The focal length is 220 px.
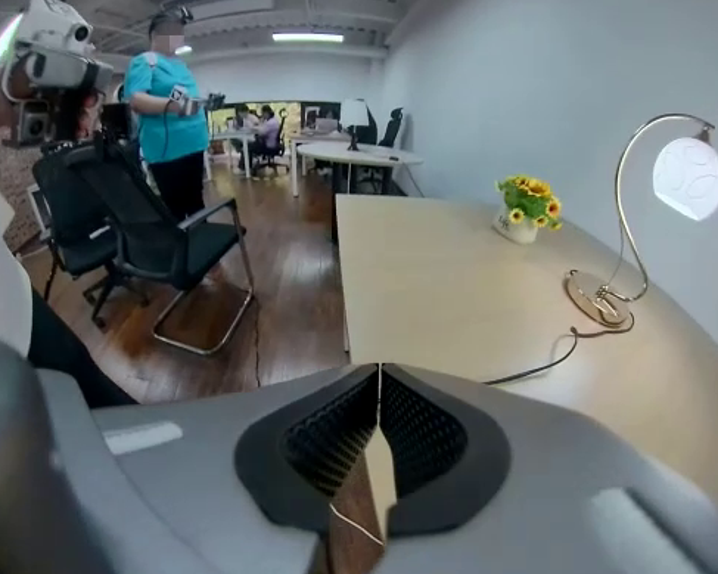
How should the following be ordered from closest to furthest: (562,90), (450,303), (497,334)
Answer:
(497,334) → (450,303) → (562,90)

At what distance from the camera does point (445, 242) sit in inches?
18.30

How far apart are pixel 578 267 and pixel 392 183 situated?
314.3 centimetres

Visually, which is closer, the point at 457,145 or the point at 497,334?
the point at 497,334

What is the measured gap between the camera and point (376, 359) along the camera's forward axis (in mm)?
253

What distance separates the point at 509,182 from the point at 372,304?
48.7cm

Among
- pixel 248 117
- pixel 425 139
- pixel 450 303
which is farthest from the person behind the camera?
pixel 248 117

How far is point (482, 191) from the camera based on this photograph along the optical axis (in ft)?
4.329

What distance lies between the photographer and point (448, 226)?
0.529 m

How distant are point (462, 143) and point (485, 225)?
4.568 feet

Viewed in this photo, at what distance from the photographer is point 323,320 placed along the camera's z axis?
4.019ft

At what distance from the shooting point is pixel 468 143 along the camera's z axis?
1.375 m

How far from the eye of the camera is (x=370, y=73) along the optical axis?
11.508ft

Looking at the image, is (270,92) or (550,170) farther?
(270,92)

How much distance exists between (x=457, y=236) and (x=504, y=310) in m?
0.240

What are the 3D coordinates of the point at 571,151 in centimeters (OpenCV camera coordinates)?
(94.5, -58.2, 61.5)

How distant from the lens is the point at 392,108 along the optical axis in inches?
114.88

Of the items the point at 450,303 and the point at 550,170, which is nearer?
the point at 450,303

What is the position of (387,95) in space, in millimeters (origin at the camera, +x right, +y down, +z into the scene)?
(438, -3471, 3138)

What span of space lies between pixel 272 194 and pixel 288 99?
3.152m

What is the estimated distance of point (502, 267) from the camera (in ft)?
1.308

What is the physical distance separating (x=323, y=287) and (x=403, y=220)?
3.177 ft

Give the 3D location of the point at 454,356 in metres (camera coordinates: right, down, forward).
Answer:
(0.115, 0.087, 0.254)
